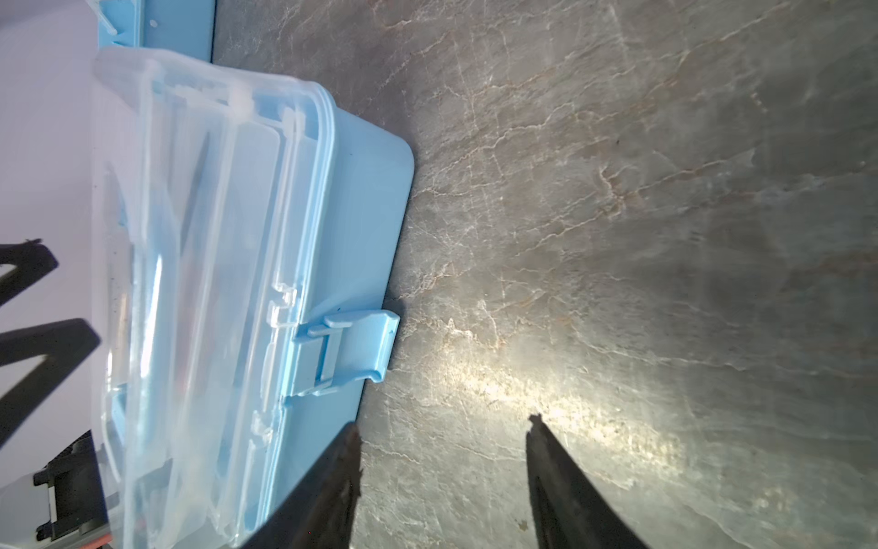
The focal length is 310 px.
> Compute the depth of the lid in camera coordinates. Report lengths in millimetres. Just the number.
117
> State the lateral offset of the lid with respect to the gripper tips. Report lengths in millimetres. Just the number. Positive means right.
-86
